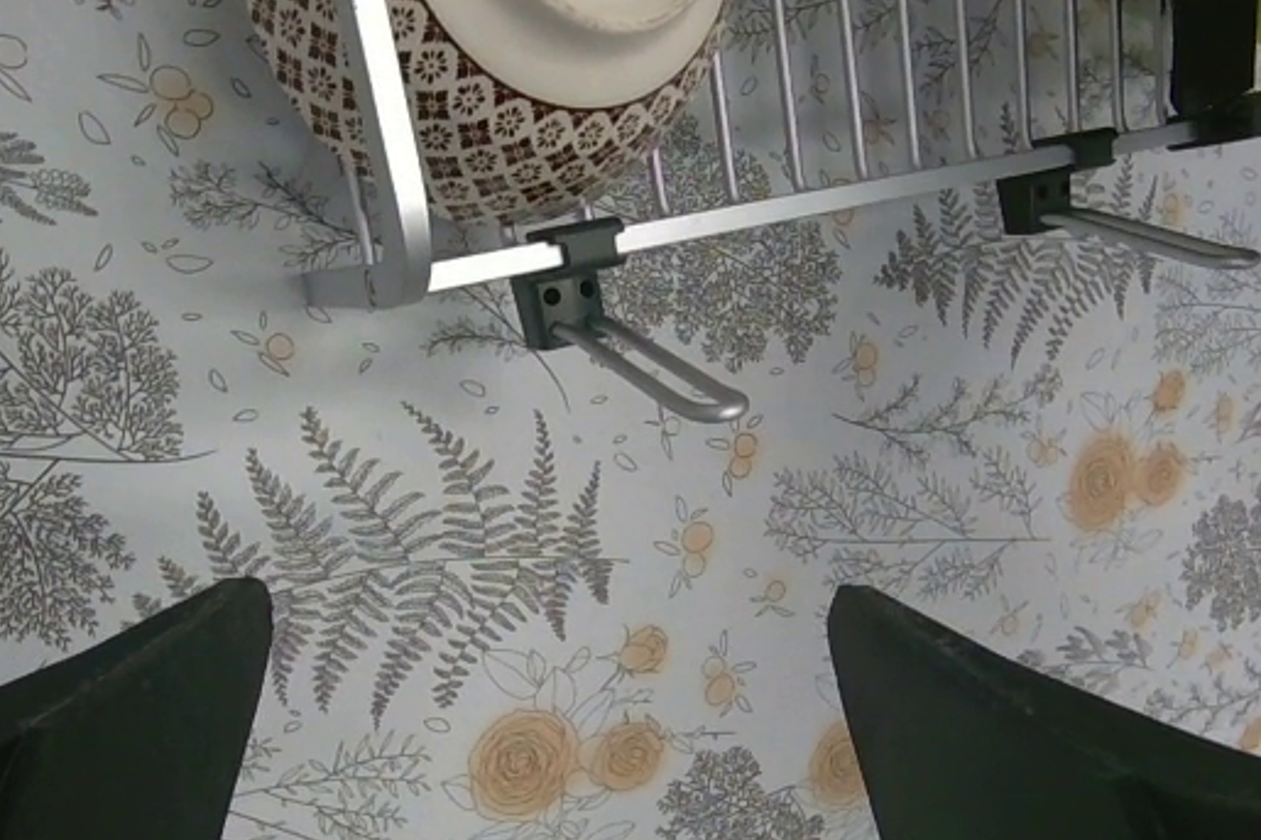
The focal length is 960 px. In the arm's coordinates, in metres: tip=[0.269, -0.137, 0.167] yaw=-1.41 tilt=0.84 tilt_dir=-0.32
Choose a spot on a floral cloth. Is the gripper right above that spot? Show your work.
Floral cloth: at (552, 799)
Where the gripper would land: (322, 479)
Offset right in the image ≈ 0.076 m
Offset up in the image ≈ -0.118 m
Image right, in the arm's axes = (cos(yaw), sin(yaw)) = (cos(-1.41), sin(-1.41)) = (0.160, -0.987)
Image up, in the arm's axes = (-sin(yaw), cos(yaw)) = (0.987, 0.160)
Move = offset right × image right + offset up × image up = 0.076 × (0.160, -0.987) + (-0.118) × (0.987, 0.160) = (-0.104, -0.094) m
New position = tip + move = (0.269, -0.137) + (-0.104, -0.094) = (0.165, -0.231) m
Length of the move = √((-0.104)² + (-0.094)²) = 0.140 m
Lined up (within 0.02 m)? 0.140 ≥ 0.02, so no
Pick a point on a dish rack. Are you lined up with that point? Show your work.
Dish rack: at (552, 265)
Where the gripper would land: (322, 479)
Offset right in the image ≈ 0.039 m
Offset up in the image ≈ 0.058 m
Image right, in the arm's axes = (cos(yaw), sin(yaw)) = (cos(-1.41), sin(-1.41)) = (0.160, -0.987)
Image up, in the arm's axes = (-sin(yaw), cos(yaw)) = (0.987, 0.160)
Move = offset right × image right + offset up × image up = 0.039 × (0.160, -0.987) + 0.058 × (0.987, 0.160) = (0.063, -0.029) m
New position = tip + move = (0.269, -0.137) + (0.063, -0.029) = (0.332, -0.166) m
Length of the move = √(0.063² + (-0.029)²) = 0.069 m
Lined up (within 0.02 m)? 0.069 ≥ 0.02, so no
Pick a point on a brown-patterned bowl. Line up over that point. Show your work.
Brown-patterned bowl: at (557, 15)
Where the gripper would land: (322, 479)
Offset right in the image ≈ 0.021 m
Offset up in the image ≈ 0.100 m
Image right, in the arm's axes = (cos(yaw), sin(yaw)) = (cos(-1.41), sin(-1.41)) = (0.160, -0.987)
Image up, in the arm's axes = (-sin(yaw), cos(yaw)) = (0.987, 0.160)
Move = offset right × image right + offset up × image up = 0.021 × (0.160, -0.987) + 0.100 × (0.987, 0.160) = (0.102, -0.005) m
New position = tip + move = (0.269, -0.137) + (0.102, -0.005) = (0.371, -0.142) m
Length of the move = √(0.102² + (-0.005)²) = 0.102 m
Lined up before moving (within 0.02 m)? 0.102 ≥ 0.02, so no
